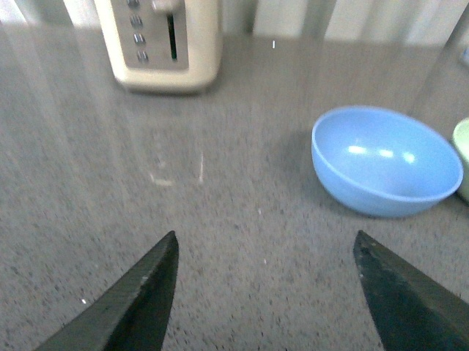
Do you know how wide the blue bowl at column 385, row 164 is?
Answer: Approx. 13.4 cm.
